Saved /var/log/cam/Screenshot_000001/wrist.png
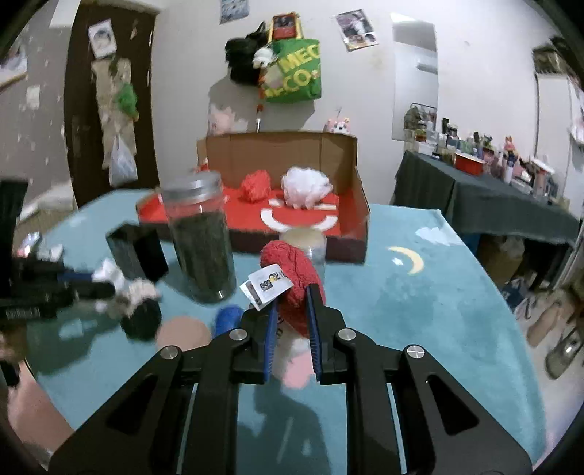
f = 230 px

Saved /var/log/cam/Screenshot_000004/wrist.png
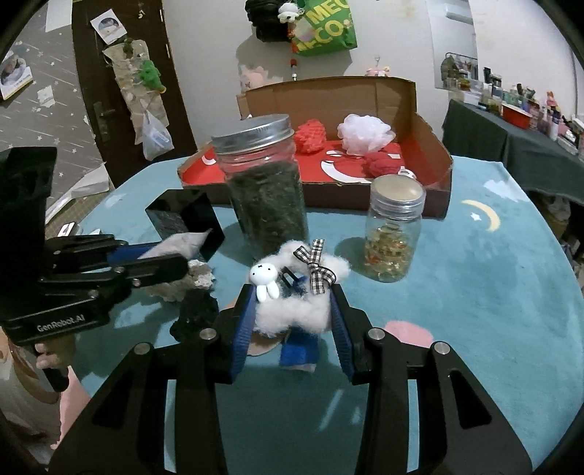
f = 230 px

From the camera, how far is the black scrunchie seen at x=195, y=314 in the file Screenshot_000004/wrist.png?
From where the picture was taken, the black scrunchie seen at x=195, y=314 in the file Screenshot_000004/wrist.png is about 13.7 centimetres away.
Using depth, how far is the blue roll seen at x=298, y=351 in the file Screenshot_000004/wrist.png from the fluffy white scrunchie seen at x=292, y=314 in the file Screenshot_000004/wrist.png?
The direct distance between the blue roll seen at x=298, y=351 in the file Screenshot_000004/wrist.png and the fluffy white scrunchie seen at x=292, y=314 in the file Screenshot_000004/wrist.png works out to 3.8 centimetres.
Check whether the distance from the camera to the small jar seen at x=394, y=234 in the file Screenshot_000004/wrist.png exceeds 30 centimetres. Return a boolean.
False
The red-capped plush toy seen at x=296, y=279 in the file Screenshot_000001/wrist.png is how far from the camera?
Along the camera's viewing axis, the red-capped plush toy seen at x=296, y=279 in the file Screenshot_000001/wrist.png is 11.3 centimetres out.
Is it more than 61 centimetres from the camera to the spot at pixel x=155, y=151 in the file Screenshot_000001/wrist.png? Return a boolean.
True
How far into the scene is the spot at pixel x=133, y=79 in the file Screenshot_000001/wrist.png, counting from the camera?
The spot at pixel x=133, y=79 in the file Screenshot_000001/wrist.png is at a depth of 103.0 centimetres.
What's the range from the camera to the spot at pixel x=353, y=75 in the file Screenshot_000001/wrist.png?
The depth of the spot at pixel x=353, y=75 in the file Screenshot_000001/wrist.png is 102.5 centimetres.
